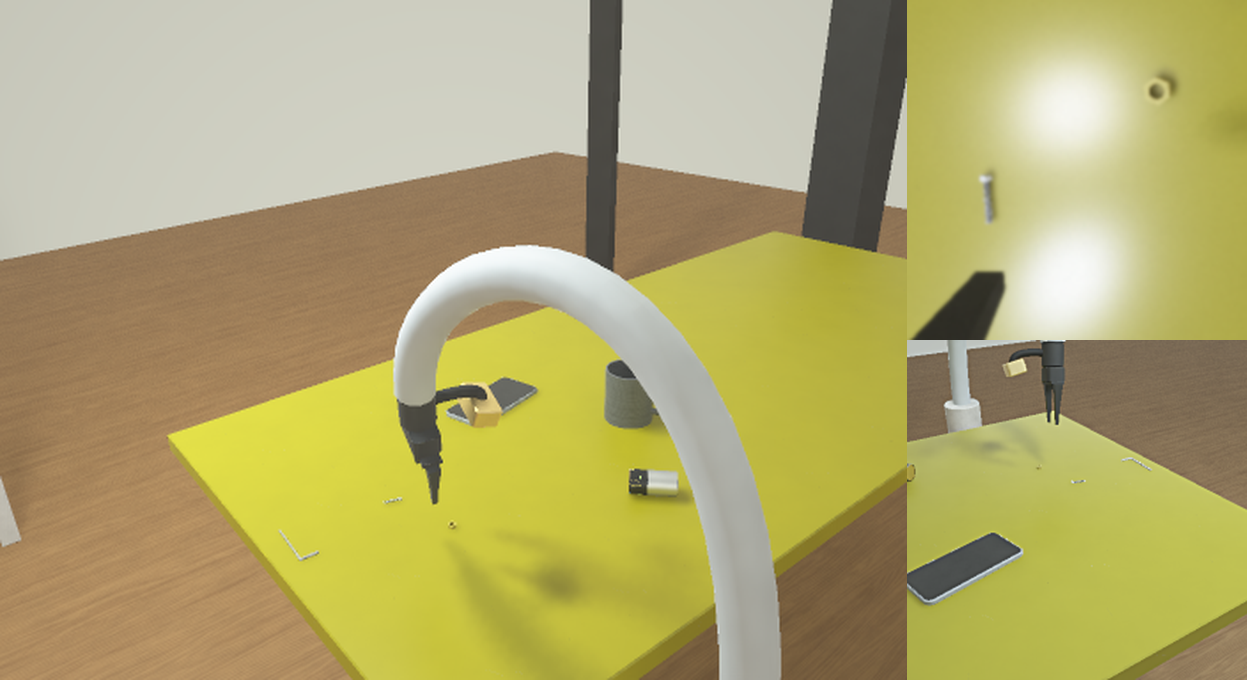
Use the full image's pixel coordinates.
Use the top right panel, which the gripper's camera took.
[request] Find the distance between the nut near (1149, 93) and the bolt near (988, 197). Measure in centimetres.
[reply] 9.4 cm
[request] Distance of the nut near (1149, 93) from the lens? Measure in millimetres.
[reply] 172 mm
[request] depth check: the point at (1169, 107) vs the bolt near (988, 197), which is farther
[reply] the bolt near (988, 197)
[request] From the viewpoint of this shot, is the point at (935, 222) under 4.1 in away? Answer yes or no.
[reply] no
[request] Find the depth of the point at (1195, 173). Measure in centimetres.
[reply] 17.8 cm
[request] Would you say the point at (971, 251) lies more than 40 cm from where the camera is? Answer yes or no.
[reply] no
